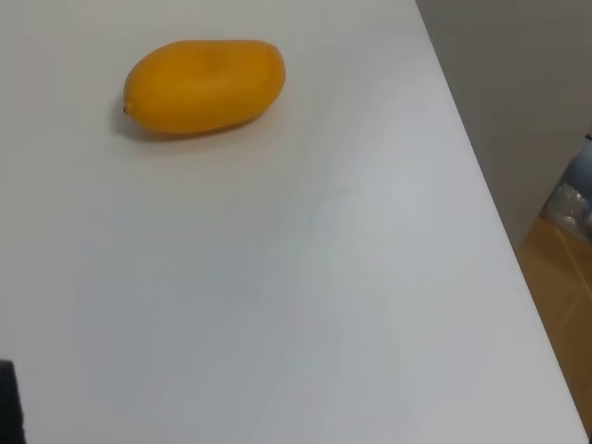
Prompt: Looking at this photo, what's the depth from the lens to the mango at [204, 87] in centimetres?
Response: Around 47.3 centimeters

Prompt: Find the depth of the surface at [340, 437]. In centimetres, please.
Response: Around 35.4 centimeters

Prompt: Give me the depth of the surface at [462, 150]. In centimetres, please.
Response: Around 49.9 centimeters

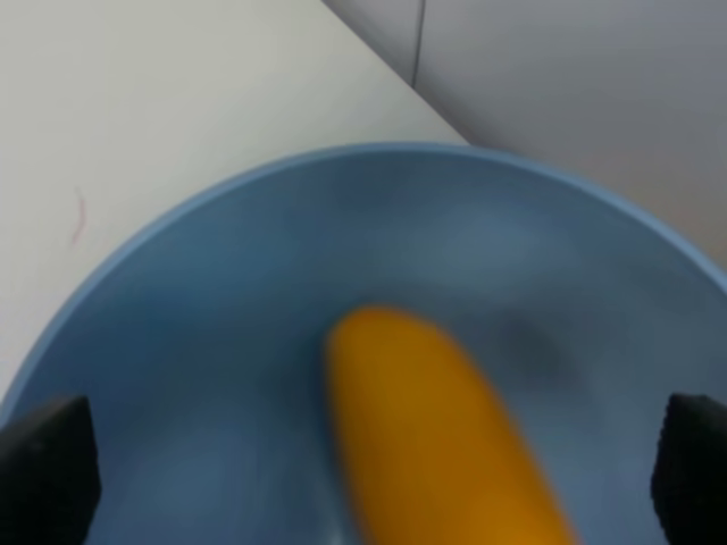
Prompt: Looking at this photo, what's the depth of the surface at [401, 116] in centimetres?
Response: Around 33.5 centimeters

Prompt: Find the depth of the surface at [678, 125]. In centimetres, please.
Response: Around 25.9 centimeters

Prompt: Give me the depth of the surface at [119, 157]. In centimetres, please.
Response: Around 32.2 centimeters

